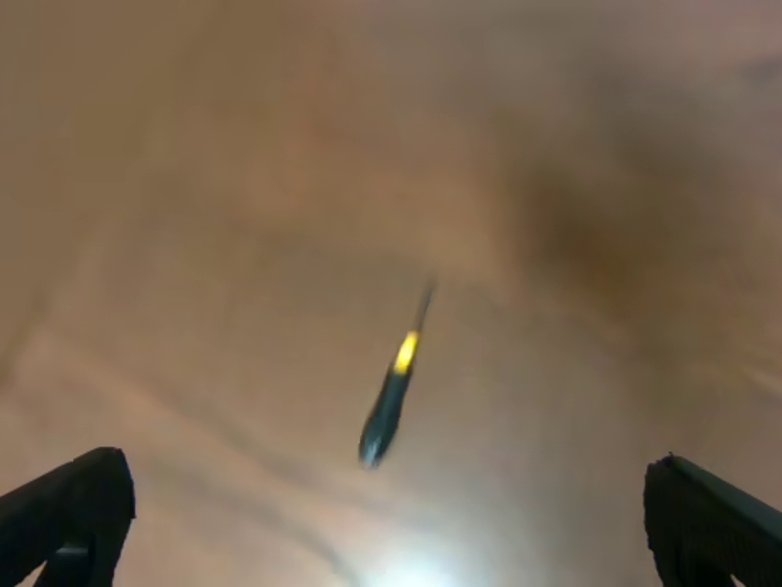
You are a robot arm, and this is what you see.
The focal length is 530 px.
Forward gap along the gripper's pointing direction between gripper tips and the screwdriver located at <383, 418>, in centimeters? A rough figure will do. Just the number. 25
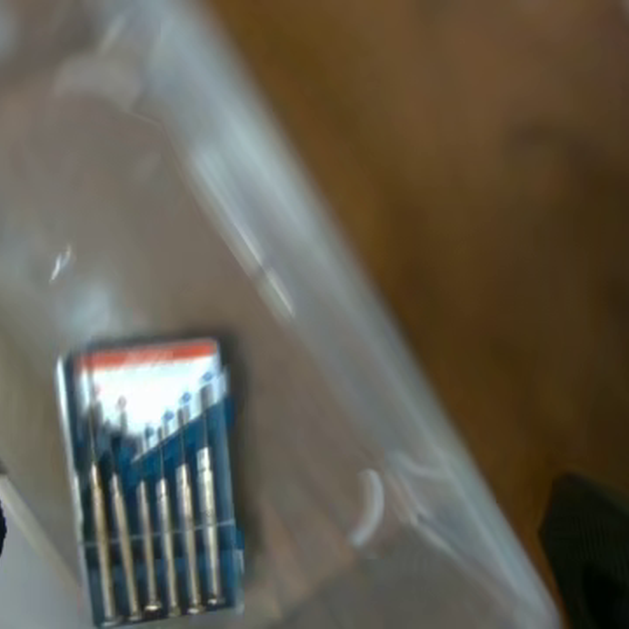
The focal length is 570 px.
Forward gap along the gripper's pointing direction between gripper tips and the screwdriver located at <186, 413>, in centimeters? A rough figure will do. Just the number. 15
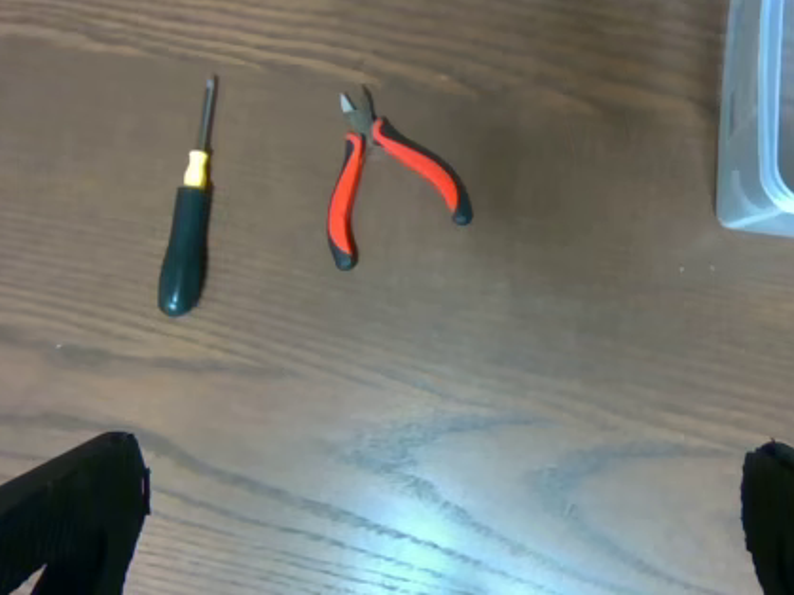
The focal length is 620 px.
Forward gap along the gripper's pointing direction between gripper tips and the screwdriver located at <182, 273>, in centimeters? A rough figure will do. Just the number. 24
